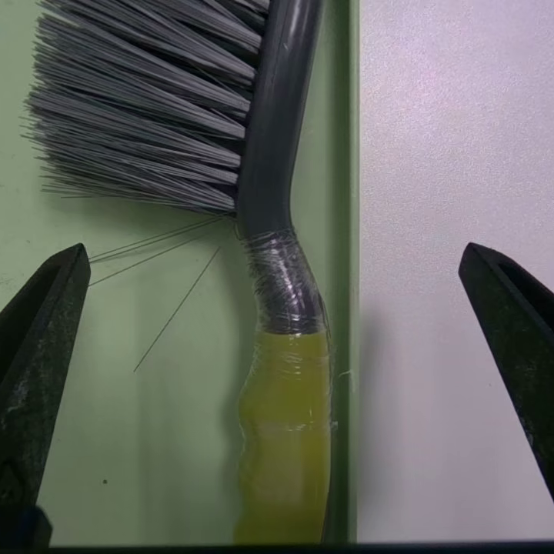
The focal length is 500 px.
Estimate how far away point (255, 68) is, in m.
0.139
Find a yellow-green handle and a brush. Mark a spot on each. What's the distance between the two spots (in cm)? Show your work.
Yellow-green handle: at (285, 410), depth ≈ 13.6 cm
Brush: at (168, 93), depth ≈ 13.8 cm
Gap across the image ≈ 9.4 cm
Depth gap = 13.8 - 13.6 = 0.2 cm
Straight-line distance = √(gap across the image² + depth gap²) = √(9.4² + 0.2²) = 9.4 cm
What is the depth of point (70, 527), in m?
0.176
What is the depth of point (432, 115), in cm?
17.0
